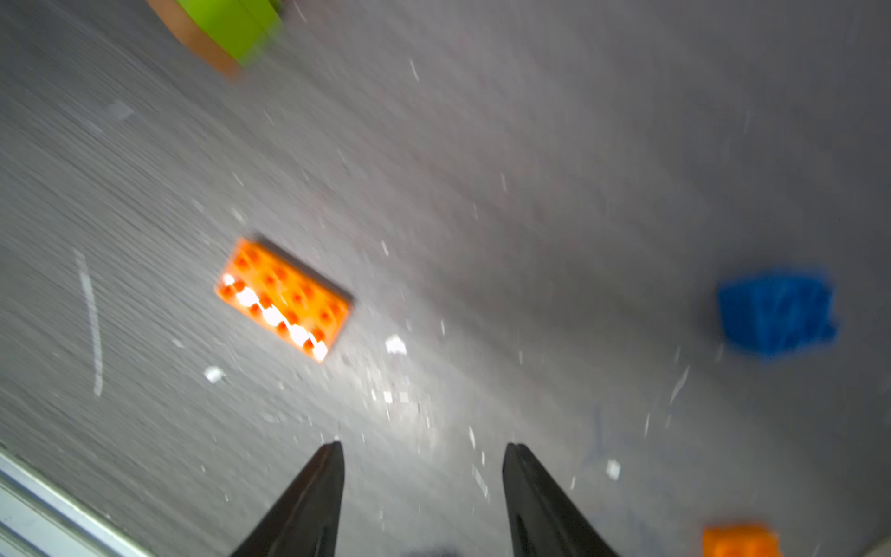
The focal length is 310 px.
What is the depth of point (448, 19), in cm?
15.1
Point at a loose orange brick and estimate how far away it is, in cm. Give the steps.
Pixel: (284, 298)
Edges: (229, 259), (340, 332)
Span in pixels = √((340 − 229)² + (332 − 259)²) = 133 px
Physical span ≈ 6.7 cm
Depth = focal length × physical span / span in pixels = 310 × 6.7 / 133 = 15.6 cm
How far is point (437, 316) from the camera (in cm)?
16.6
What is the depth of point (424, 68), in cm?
15.4
